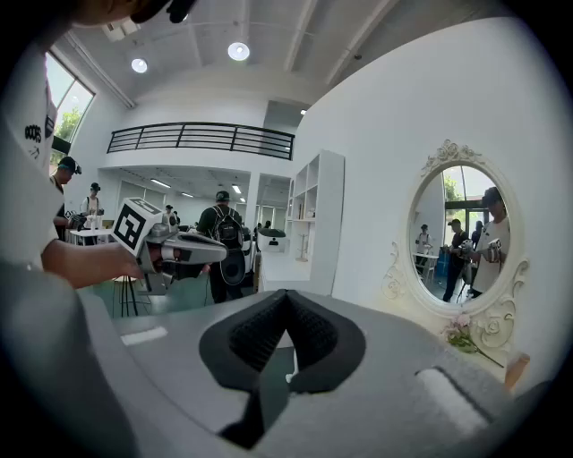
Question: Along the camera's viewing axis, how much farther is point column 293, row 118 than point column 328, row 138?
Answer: 8.1 feet

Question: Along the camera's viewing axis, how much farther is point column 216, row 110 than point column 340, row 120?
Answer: 6.7 feet

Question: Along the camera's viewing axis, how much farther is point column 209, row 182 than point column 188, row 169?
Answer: 4.4 feet

